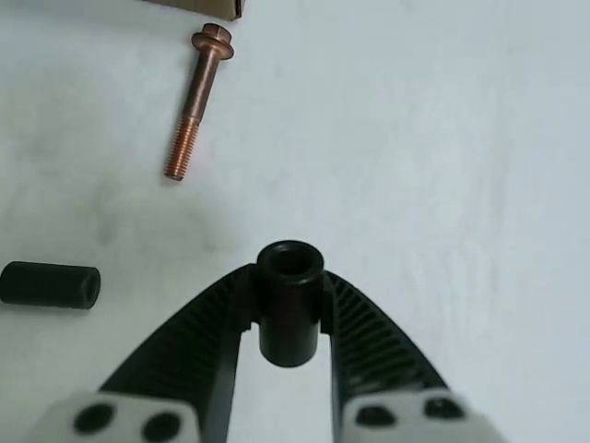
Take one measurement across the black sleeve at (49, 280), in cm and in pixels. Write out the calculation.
True span ~ 1.8 cm
Edges: (48, 307), (51, 264)
Apparent span = sqrt((51 - 48)**2 + (307 - 264)**2) = 43 px
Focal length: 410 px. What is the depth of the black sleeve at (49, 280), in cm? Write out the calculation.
Depth = focal length * true span / apparent span = 410 * 1.8 / 43 = 17.2 cm
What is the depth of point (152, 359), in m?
0.090
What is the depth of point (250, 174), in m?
0.206
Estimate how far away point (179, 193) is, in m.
0.202
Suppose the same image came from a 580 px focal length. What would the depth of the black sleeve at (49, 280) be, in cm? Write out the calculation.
Depth = focal length * true span / apparent span = 580 * 1.8 / 43 = 24.3 cm
